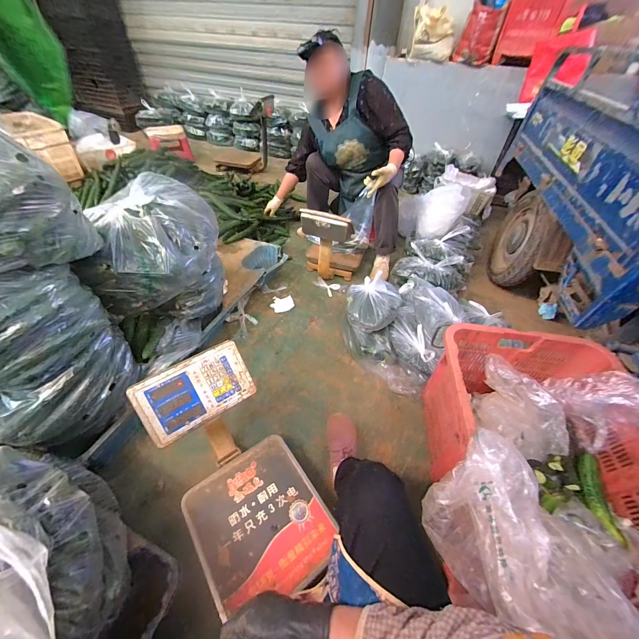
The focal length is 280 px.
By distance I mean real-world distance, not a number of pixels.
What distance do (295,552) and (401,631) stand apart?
39.3 centimetres

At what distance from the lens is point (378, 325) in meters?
1.043

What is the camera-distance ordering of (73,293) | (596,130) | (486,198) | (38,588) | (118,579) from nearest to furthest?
1. (38,588)
2. (118,579)
3. (73,293)
4. (596,130)
5. (486,198)

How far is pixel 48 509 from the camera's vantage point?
508 millimetres

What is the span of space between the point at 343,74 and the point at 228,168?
1.407m

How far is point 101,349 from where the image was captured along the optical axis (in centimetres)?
69.1

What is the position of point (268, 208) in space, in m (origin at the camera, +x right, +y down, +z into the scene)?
(-0.295, -0.647, 1.640)

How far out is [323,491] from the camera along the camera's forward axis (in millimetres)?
832

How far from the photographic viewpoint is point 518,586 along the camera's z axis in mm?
423

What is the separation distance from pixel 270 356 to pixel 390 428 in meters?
0.510

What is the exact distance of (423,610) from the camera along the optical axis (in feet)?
1.145

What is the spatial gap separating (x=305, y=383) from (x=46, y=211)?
813 millimetres

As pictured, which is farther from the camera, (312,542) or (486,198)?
(486,198)

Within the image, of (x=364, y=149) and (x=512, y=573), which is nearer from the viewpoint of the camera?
(x=512, y=573)

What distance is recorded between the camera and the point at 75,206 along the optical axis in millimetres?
601

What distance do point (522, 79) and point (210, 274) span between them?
7.326ft

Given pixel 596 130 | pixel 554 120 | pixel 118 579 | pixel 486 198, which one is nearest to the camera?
pixel 118 579

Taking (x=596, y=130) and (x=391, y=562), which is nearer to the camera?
(x=391, y=562)

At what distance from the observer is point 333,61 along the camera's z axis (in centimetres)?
116.1

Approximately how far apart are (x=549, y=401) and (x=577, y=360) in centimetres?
16.6

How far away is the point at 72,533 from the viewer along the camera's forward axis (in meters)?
0.497

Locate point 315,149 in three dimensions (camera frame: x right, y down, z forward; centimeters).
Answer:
(-1.9, -84.1, 139.3)

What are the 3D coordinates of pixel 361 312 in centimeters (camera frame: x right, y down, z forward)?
(16.3, -2.6, 108.6)
